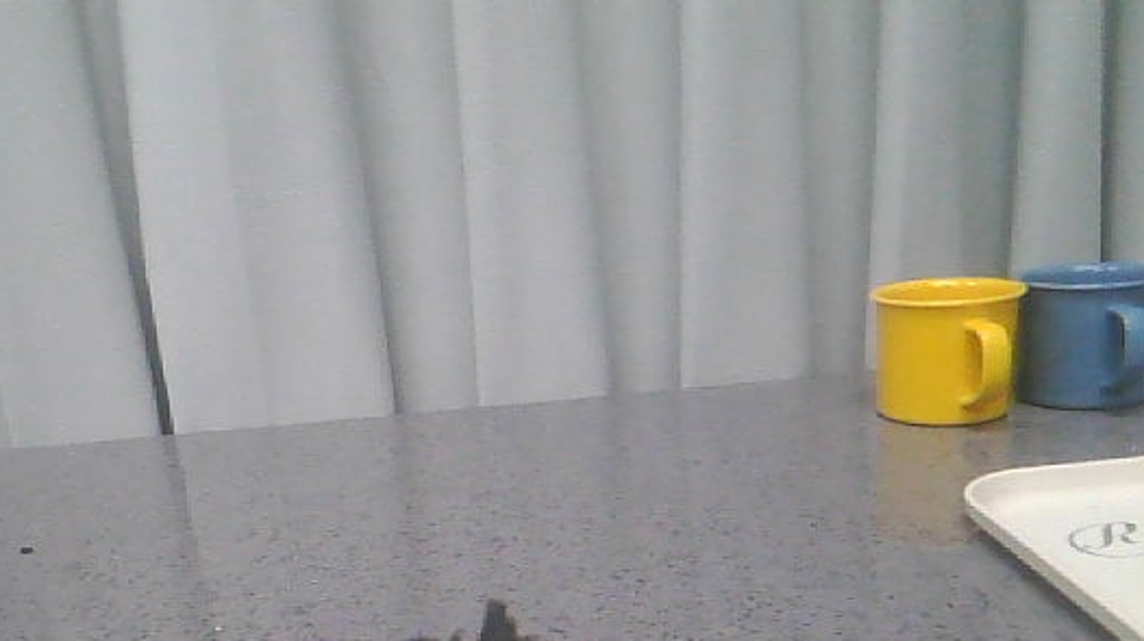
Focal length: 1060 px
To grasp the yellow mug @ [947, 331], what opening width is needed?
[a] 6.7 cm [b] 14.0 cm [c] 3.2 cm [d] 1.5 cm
[a] 6.7 cm
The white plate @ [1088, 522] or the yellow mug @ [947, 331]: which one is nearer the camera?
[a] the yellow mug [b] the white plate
[b] the white plate
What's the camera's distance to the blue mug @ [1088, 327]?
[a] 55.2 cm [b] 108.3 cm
[a] 55.2 cm
